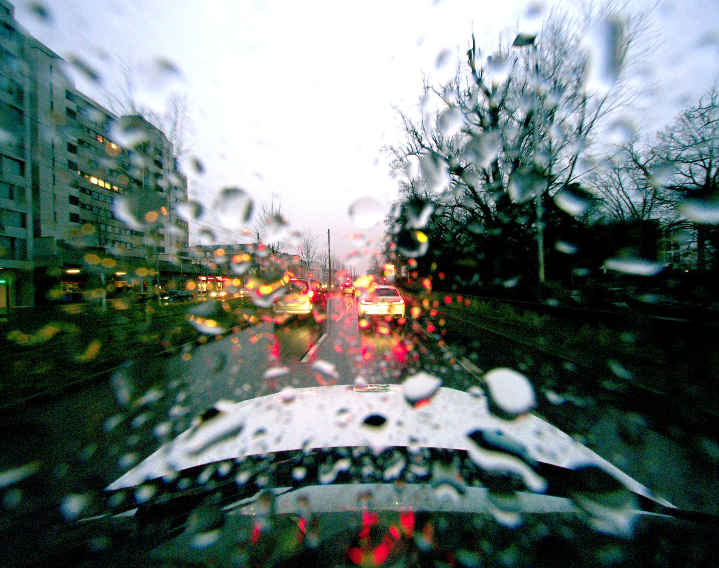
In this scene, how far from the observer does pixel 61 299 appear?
33.6m

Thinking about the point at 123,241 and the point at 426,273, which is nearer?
the point at 426,273

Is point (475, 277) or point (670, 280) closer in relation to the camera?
point (670, 280)

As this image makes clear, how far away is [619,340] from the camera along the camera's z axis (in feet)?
16.4

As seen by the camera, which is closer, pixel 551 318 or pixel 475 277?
pixel 551 318

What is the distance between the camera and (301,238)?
89.2ft

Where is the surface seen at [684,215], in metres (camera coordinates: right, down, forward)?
(8.13, -1.68, 6.83)

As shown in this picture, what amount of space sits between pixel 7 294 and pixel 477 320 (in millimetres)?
48267

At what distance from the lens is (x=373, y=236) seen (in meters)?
58.4

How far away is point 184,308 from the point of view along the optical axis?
1730 cm

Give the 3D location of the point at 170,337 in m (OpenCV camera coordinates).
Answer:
(-5.09, 1.44, 7.05)

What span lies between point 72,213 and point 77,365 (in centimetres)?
5757

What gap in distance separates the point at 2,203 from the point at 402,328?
145 feet

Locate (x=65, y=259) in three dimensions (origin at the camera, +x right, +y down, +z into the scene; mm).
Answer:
(-34436, -2617, 30934)

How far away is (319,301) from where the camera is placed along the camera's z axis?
35.0ft

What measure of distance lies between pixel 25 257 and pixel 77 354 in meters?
39.9

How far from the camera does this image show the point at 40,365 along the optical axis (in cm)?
475

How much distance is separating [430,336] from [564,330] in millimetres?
3175

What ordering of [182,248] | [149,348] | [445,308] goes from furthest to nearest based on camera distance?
1. [182,248]
2. [445,308]
3. [149,348]

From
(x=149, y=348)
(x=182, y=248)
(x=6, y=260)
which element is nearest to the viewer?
(x=149, y=348)

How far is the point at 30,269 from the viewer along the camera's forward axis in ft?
99.4

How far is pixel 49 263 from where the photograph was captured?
30253mm

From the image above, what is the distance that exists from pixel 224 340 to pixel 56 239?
50.6 m
